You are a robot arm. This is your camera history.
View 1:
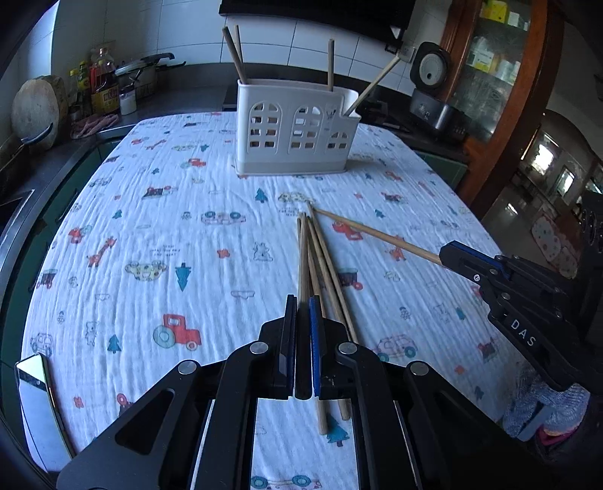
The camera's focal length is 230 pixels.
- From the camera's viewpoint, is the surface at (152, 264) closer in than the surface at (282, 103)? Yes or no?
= yes
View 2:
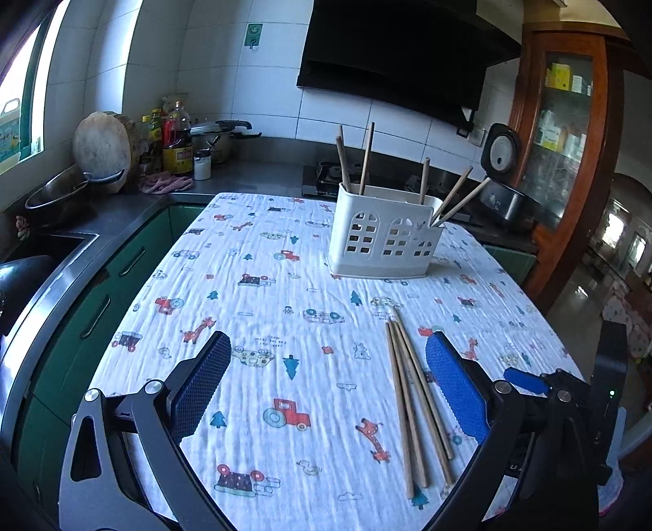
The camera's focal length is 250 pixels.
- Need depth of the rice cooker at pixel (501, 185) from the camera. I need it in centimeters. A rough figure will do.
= 93
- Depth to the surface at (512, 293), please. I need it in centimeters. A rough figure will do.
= 48
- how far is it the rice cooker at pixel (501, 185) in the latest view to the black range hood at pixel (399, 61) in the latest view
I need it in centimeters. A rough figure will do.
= 73
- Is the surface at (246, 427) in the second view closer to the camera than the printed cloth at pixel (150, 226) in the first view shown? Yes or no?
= yes
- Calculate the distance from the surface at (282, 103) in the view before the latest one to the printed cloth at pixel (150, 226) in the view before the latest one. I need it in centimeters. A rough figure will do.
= 23
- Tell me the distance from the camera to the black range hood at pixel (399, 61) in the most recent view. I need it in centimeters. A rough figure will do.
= 81
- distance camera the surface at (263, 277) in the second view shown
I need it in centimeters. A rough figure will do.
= 39
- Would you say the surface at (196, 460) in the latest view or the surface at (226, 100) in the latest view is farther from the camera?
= surface at (226, 100) in the latest view
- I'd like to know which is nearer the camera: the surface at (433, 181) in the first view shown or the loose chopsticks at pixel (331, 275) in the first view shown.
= loose chopsticks at pixel (331, 275) in the first view shown
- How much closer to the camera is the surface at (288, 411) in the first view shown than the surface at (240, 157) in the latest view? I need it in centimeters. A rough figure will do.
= 94
